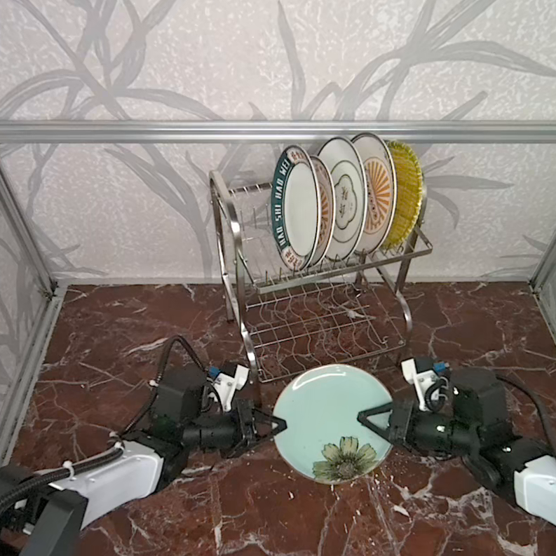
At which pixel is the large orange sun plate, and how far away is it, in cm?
(376, 163), 84.5 cm
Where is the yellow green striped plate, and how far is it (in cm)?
(407, 174), 85.0 cm
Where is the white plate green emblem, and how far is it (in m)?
(345, 161), 0.842 m
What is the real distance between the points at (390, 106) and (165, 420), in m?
0.697
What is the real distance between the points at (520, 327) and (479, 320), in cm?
8.8
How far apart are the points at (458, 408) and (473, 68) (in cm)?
61.3
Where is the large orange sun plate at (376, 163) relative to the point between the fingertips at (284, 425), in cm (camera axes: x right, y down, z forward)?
15.2, -42.9, 0.1
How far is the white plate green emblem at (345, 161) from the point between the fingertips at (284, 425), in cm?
44.3
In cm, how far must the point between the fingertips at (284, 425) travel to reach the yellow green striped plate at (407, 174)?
45.9
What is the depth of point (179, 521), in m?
0.880
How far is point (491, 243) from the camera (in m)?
1.212
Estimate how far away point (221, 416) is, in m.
0.780
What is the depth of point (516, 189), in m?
1.098
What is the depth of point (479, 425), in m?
0.664
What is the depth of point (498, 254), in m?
1.238
